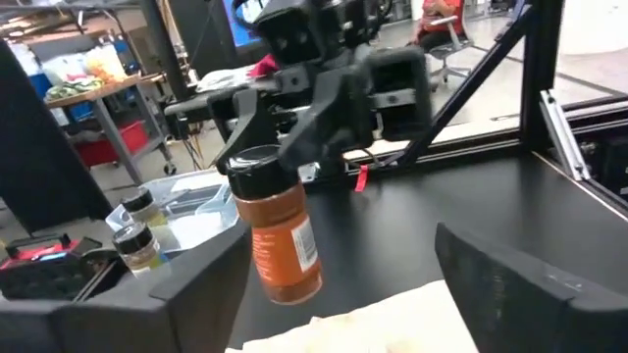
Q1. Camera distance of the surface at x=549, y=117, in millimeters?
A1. ~499 mm.

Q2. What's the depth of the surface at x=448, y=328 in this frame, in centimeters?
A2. ~30 cm.

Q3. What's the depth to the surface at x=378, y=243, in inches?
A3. ~17 in.

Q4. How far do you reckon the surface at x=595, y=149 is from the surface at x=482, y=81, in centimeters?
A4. ~25 cm.

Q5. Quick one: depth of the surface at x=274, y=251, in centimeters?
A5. ~20 cm.

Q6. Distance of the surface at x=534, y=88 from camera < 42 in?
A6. Yes.

